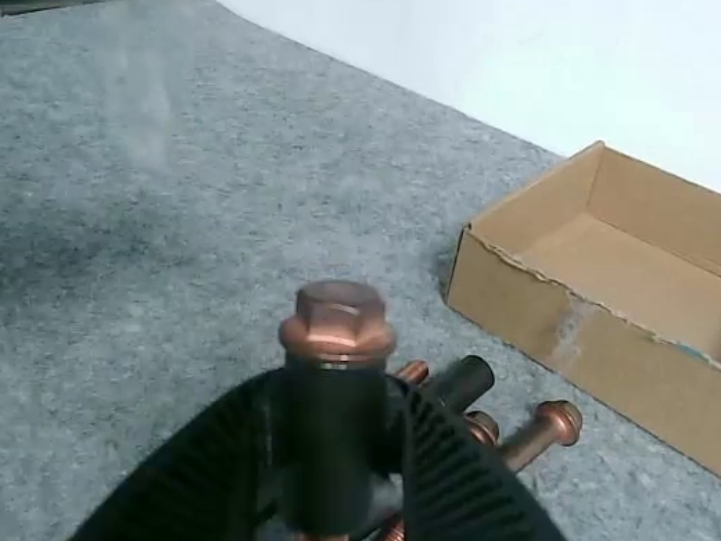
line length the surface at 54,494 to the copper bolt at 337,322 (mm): 172
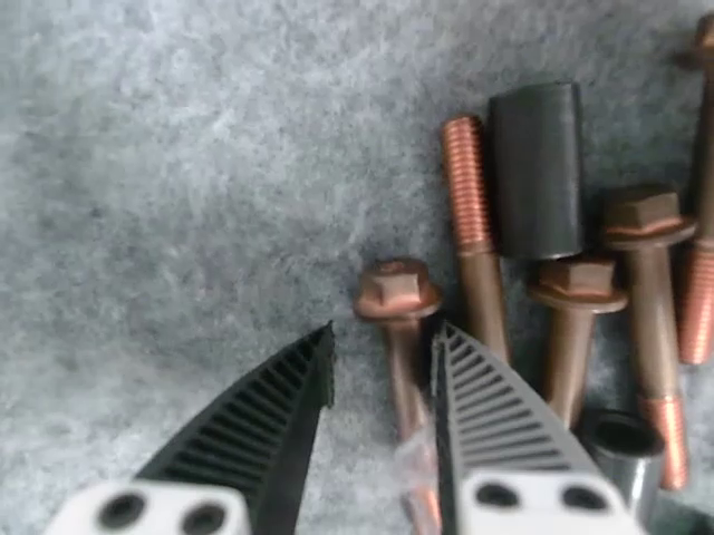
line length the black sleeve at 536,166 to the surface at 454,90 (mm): 26
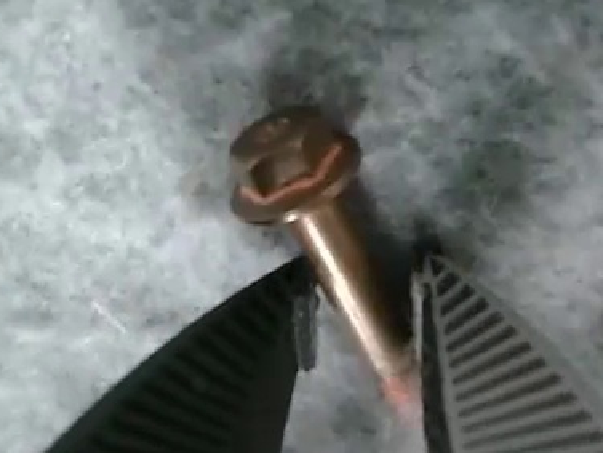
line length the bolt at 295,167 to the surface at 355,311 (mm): 27
